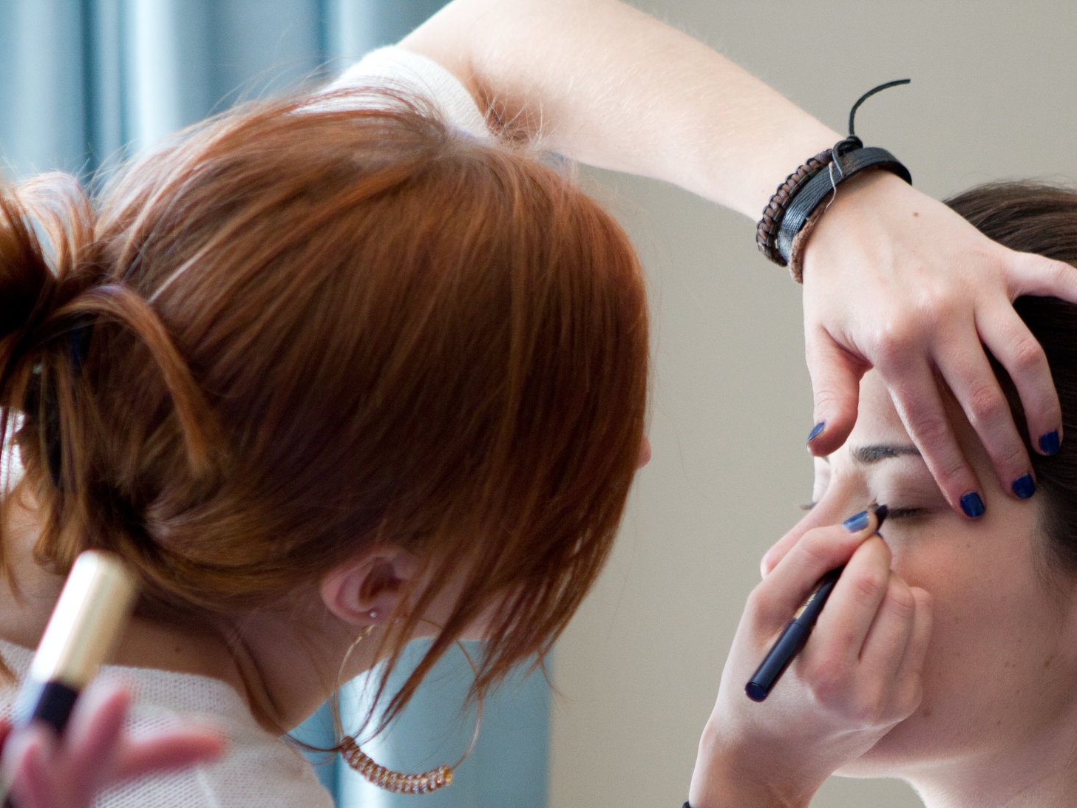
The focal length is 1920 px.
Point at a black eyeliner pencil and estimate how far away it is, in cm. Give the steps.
Location: (797, 630)
Edge pixels: (752, 697), (885, 505)
Size in the image = sqrt((885 - 752)^2 + (697 - 505)^2) = 234 px
Actual size: about 8.6 cm
Depth = focal length * actual size / size in the image = 1920 * 8.6 / 234 = 70.6 cm
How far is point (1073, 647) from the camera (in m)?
0.78
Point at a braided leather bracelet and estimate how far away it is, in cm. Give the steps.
Location: (818, 193)
Edge pixels: (763, 256), (907, 78)
Size in the image = sqrt((907 - 763)^2 + (256 - 78)^2) = 229 px
Actual size: about 8.8 cm
Depth = focal length * actual size / size in the image = 1920 * 8.8 / 229 = 73.8 cm
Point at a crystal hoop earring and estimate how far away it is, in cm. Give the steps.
Location: (380, 769)
Edge pixels: (330, 698), (446, 783)
Size in the image = sqrt((446 - 330)^2 + (783 - 698)^2) = 144 px
Actual size: about 5.2 cm
Depth = focal length * actual size / size in the image = 1920 * 5.2 / 144 = 69.3 cm
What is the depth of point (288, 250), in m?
0.57
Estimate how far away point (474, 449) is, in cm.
58.8
